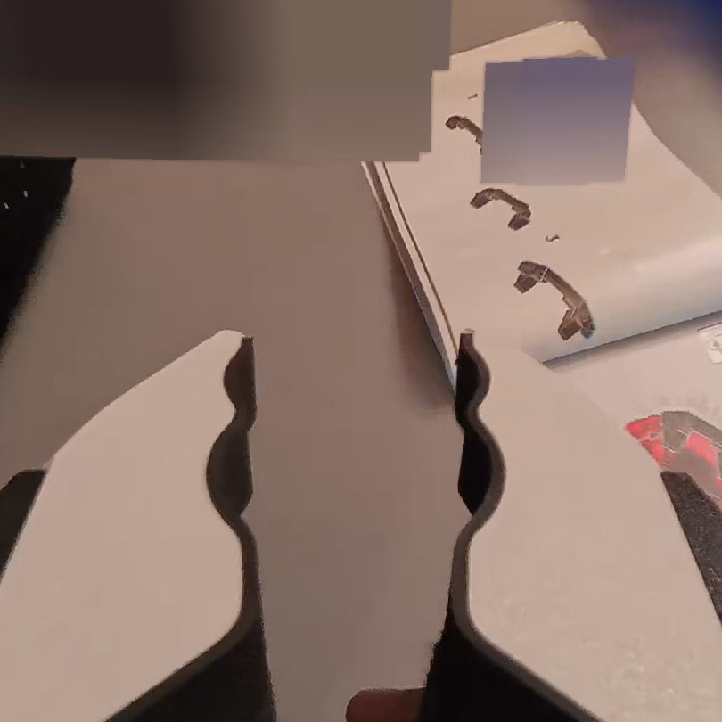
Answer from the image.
Kindly provide the distance between point (x=294, y=363) and point (x=635, y=447). (in centimetres) Spell it out.
Twenty-two centimetres

What's the distance from my viewpoint to point (x=294, y=363)? (in centimetres) Spell it out.
Thirty-one centimetres

Where along the depth axis is point (x=635, y=447), counting from the camera? (in centimetres) Spell it out.
Ten centimetres

Can you estimate how far point (x=36, y=342) is from point (x=660, y=691)? (in centimetres) Spell it out.
Thirty-three centimetres

Depth reading at point (x=289, y=591)? (in centimetres) Spell it out.
Twenty-six centimetres

If you measured from the camera, how much farther would point (x=36, y=342) be than point (x=652, y=340)? (in centimetres) Spell it out.
Five centimetres

What's the range from the camera to point (x=50, y=643)? (in centimetres) Spell it out.
Seven centimetres

Tell me the distance from the camera to point (x=660, y=691). (in centimetres) Spell it out.
Seven centimetres

